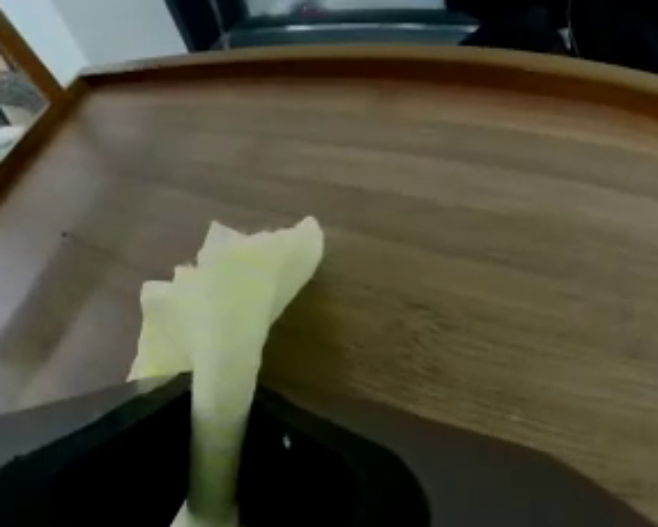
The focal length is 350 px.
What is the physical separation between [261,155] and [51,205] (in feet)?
0.451

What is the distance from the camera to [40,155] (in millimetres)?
195

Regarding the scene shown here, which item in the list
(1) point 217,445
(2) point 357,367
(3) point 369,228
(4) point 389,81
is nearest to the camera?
(1) point 217,445

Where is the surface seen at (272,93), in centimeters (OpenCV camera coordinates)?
(-2.7, -9.3, 17.6)

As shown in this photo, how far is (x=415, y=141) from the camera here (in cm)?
14.7

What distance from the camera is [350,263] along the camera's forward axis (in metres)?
0.127

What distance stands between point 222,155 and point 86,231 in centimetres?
8.4

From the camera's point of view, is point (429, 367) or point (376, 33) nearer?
point (429, 367)

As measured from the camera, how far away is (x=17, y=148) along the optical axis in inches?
7.37

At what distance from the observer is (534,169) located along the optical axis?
133mm

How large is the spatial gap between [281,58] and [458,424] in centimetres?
18.0

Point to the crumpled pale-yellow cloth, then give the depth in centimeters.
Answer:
[233, 293], 10.9 centimeters

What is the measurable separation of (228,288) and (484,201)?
9.6cm

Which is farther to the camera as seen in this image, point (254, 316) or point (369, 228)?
point (369, 228)

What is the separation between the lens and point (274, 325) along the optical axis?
0.120m

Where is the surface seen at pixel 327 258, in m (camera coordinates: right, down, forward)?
(0.000, -0.002, 0.129)

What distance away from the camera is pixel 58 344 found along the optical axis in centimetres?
12.4

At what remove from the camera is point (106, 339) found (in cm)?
12.3
